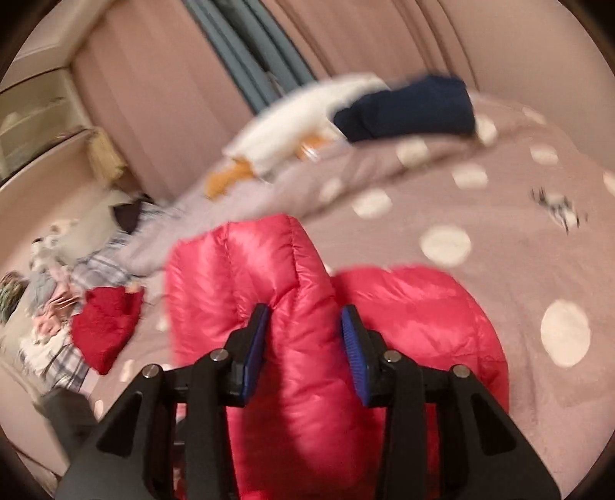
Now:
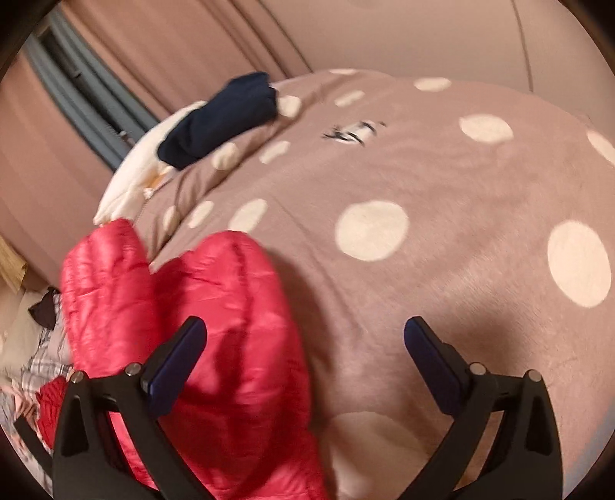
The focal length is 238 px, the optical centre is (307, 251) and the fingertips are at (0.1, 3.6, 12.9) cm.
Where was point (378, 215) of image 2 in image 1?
[573, 322]
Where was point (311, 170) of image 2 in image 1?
[517, 229]
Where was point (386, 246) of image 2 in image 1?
[573, 357]
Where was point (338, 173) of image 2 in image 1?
[544, 250]
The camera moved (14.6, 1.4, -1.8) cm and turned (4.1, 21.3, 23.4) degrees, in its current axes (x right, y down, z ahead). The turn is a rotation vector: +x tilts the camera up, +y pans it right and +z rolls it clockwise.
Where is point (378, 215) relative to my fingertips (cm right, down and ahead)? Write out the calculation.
Match in image 1: (573, 322)
Lens distortion: too large to triangulate
Depth by eye ≈ 21.0 cm
Right of the camera ≈ 6.5 cm
Down from the camera ≈ -3.3 cm
From the fingertips = (right, down, depth) - fingertips = (6.5, -3.3, 21.0) - (0.1, 3.6, 12.9) = (6.4, -6.9, 8.1) cm
Between the fingers? no
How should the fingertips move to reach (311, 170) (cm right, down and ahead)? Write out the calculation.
Match in image 1: (517, 229)
Lens distortion: too large to triangulate
Depth by eye ≈ 31.5 cm
Right of the camera ≈ 0.4 cm
Down from the camera ≈ -11.2 cm
From the fingertips = (right, down, depth) - fingertips = (0.4, -11.2, 31.5) - (0.1, 3.6, 12.9) = (0.3, -14.8, 18.6) cm
Between the fingers? no
